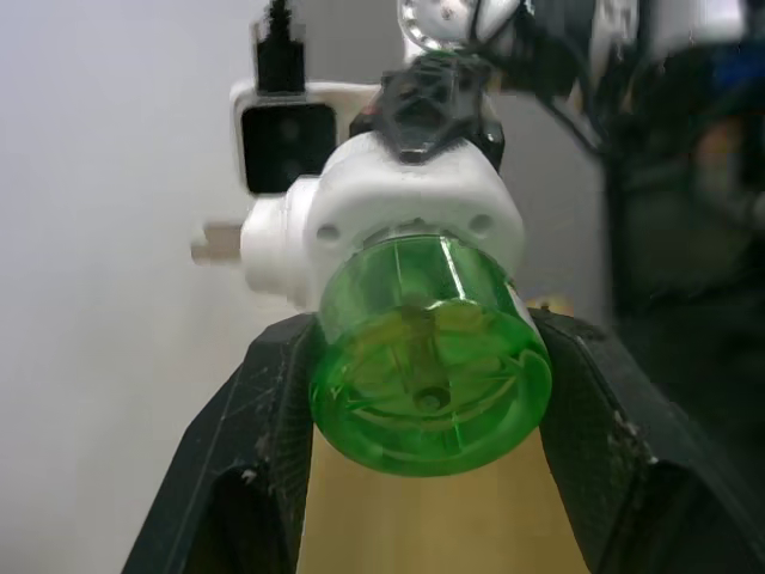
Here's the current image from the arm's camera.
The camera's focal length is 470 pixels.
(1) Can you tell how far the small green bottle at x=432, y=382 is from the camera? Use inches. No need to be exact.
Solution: ~3 in
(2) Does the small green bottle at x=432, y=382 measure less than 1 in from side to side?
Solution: nope
